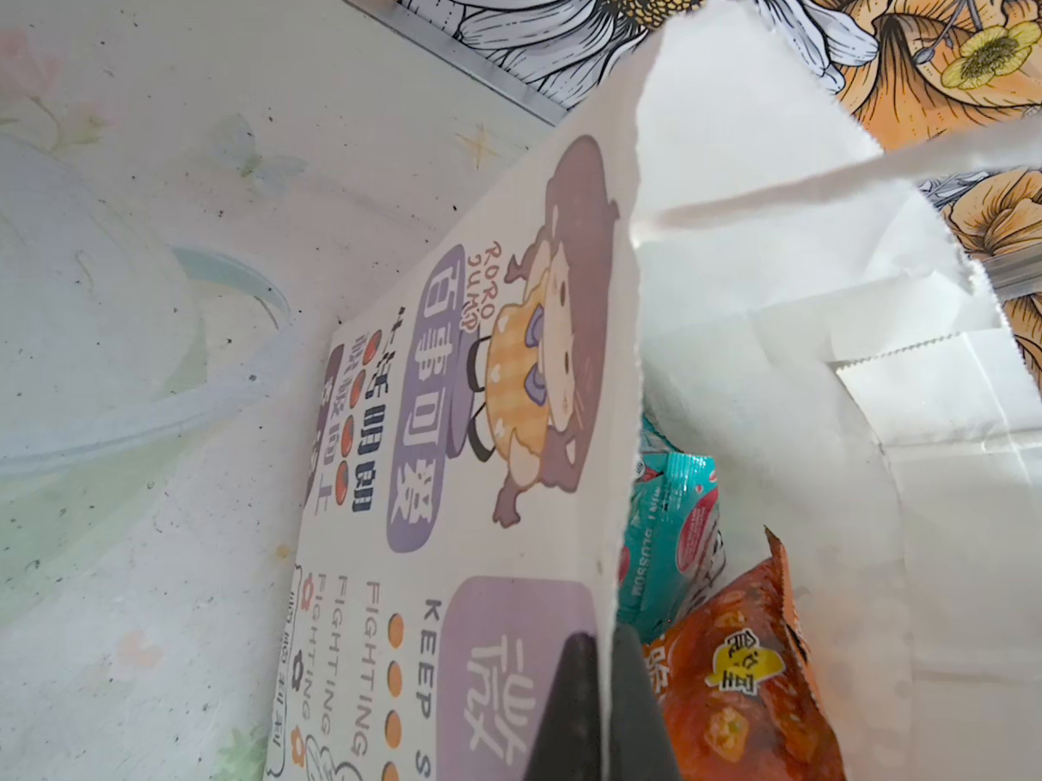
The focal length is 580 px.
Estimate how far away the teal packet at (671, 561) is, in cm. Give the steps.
Physical size ≈ 6.8 cm
Endpoints: (659, 635), (689, 454)
Size in pixels = √((689 - 659)² + (635 - 454)²) = 183 px
Depth = focal length · physical size / size in pixels = 580 · 6.8 / 183 = 21.6 cm
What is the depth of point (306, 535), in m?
0.260
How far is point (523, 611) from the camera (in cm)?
11.5
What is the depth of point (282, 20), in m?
0.338
